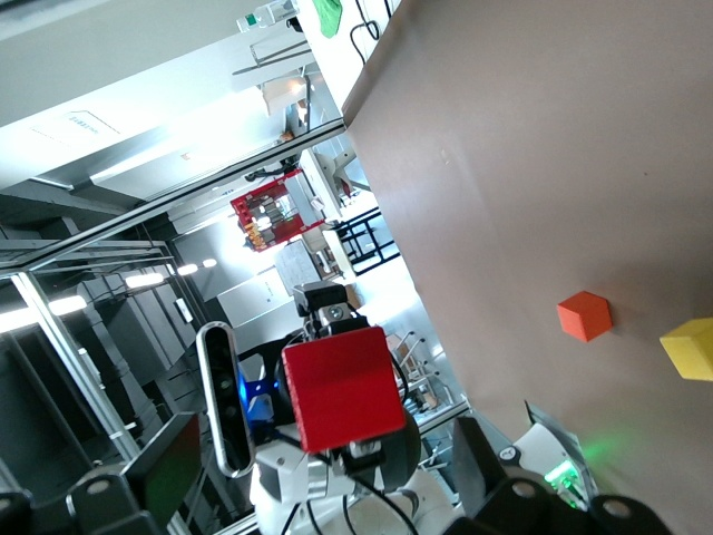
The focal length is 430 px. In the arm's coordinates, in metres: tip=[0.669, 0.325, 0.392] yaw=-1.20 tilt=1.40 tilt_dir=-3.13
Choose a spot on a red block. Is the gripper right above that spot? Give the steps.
Red block: at (342, 386)
Where the gripper would land: right of the image
Gap right in the image ≈ -0.013 m
Gap up in the image ≈ -0.044 m
Image right, in the arm's axes = (cos(yaw), sin(yaw)) = (cos(-1.20), sin(-1.20)) = (0.362, -0.932)
Image up, in the arm's axes = (-sin(yaw), cos(yaw)) = (0.932, 0.362)
Move = gap right × image right + gap up × image up = -0.013 × (0.362, -0.932) + (-0.044) × (0.932, 0.362) = (-0.046, -0.004) m
Goal = tip + move = (0.669, 0.325) + (-0.046, -0.004) = (0.623, 0.321) m
Length of the move = √((-0.046)² + (-0.004)²) = 0.046 m
Lined up (within 0.02 m)? 0.046 ≥ 0.02, so no
